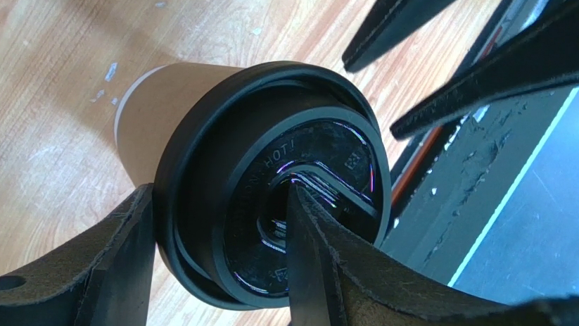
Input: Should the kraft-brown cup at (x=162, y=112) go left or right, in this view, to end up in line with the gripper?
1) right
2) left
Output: 1
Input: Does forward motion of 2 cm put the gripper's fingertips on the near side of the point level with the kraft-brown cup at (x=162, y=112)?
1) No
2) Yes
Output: 2
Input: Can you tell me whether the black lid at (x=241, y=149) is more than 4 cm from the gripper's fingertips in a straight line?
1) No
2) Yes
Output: 1
